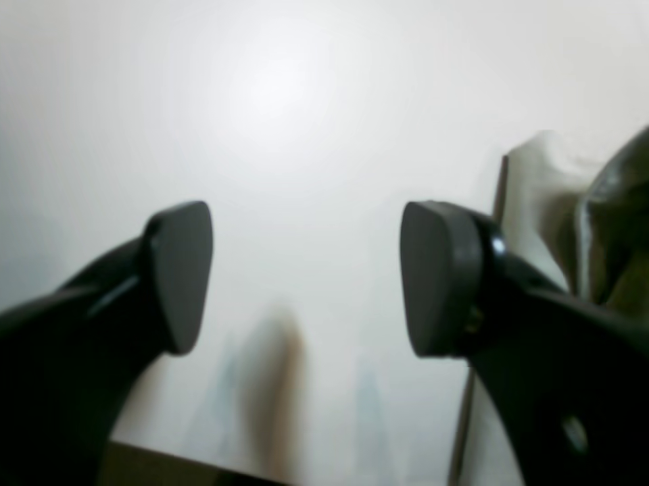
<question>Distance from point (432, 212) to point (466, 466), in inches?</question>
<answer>7.3</answer>
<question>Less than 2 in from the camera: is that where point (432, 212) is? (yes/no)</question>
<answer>No</answer>
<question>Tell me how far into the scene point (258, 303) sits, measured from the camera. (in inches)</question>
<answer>7.0</answer>
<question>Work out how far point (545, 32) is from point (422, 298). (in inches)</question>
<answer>9.9</answer>
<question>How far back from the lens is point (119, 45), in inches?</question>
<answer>6.4</answer>
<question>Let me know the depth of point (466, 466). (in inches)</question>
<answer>8.0</answer>
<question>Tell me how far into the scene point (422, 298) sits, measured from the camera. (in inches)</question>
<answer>3.6</answer>
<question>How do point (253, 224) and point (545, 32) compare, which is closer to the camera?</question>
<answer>point (253, 224)</answer>
